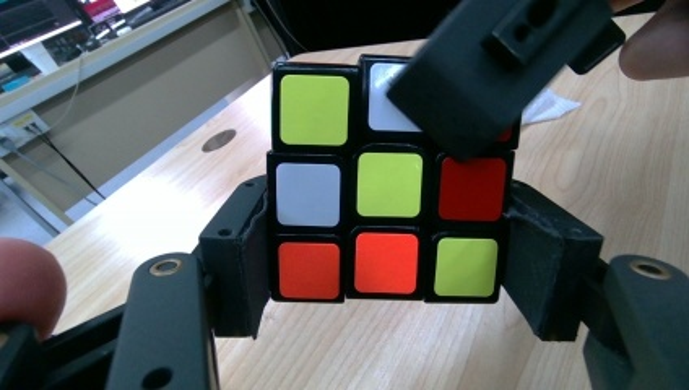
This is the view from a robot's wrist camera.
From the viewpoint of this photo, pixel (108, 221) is thirty-nine centimetres away.
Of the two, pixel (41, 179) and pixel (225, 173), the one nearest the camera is pixel (225, 173).
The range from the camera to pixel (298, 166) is eight centimetres.
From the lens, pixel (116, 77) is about one hundred thirty-six centimetres away.
